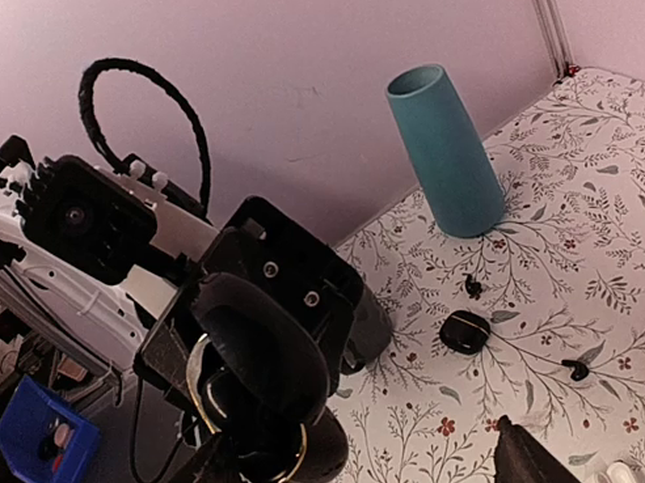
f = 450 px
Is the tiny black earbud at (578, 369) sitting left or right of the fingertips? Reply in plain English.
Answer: From what I can see, right.
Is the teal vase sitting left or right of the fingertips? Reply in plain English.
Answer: From what I can see, right.
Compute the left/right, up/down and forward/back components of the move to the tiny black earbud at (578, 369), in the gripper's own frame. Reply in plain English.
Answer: Shift 203 millimetres right, 193 millimetres down and 212 millimetres forward.
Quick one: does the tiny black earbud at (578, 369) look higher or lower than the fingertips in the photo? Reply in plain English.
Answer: In the photo, the tiny black earbud at (578, 369) appears higher than the fingertips.
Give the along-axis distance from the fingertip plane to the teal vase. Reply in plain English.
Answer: Around 413 millimetres forward.
